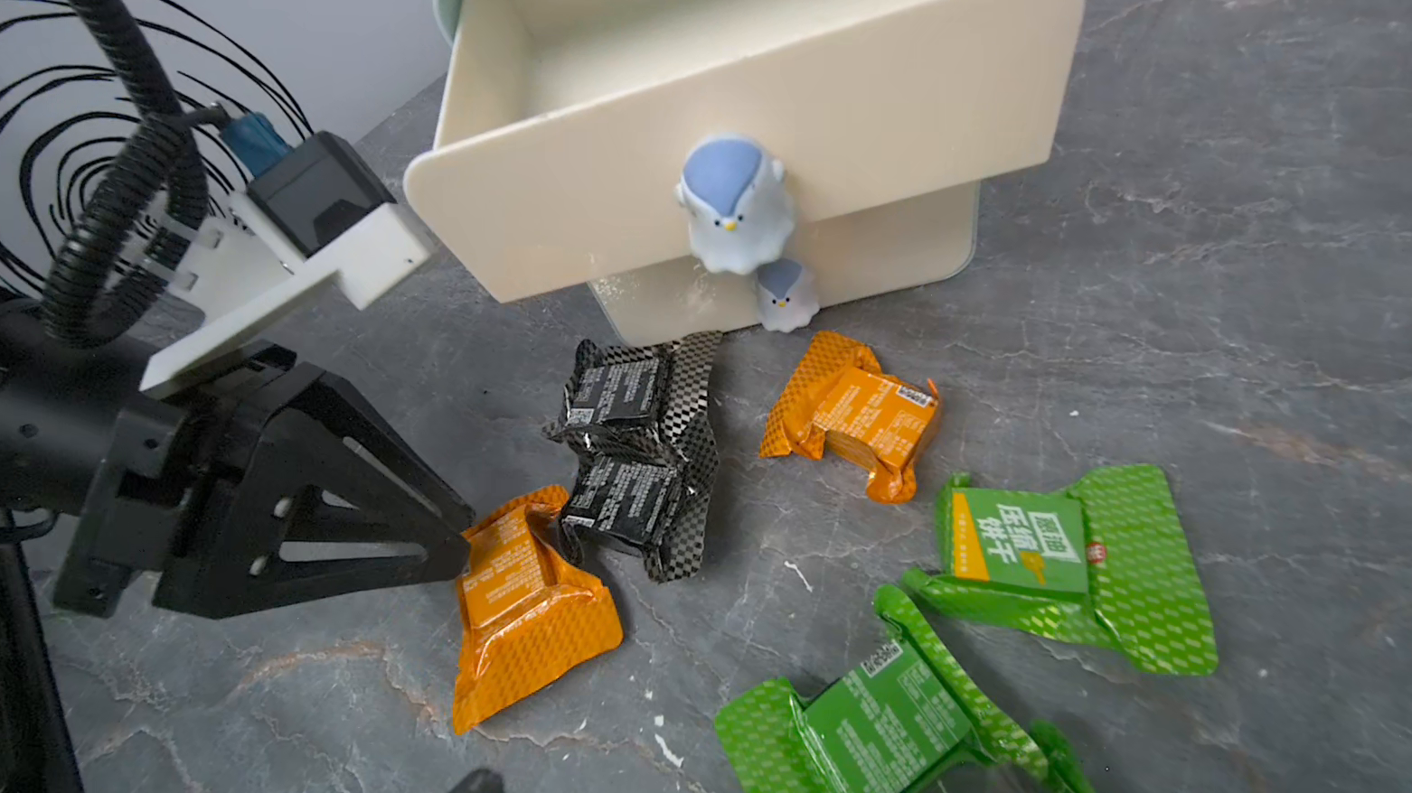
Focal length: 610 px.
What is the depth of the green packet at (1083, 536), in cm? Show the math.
Physical span ≈ 6.0 cm
Endpoints: (1054, 639), (1102, 469)
Span in pixels = √((1102 - 1054)² + (639 - 469)²) = 177 px
Depth = focal length × physical span / span in pixels = 610 × 6.0 / 177 = 20.7 cm
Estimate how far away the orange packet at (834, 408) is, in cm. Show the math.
Physical span ≈ 6.3 cm
Endpoints: (784, 389), (926, 444)
Span in pixels = √((926 - 784)² + (444 - 389)²) = 152 px
Depth = focal length × physical span / span in pixels = 610 × 6.3 / 152 = 25.3 cm
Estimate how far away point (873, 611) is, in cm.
22.0
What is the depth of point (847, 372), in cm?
25.6
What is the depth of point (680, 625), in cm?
23.5
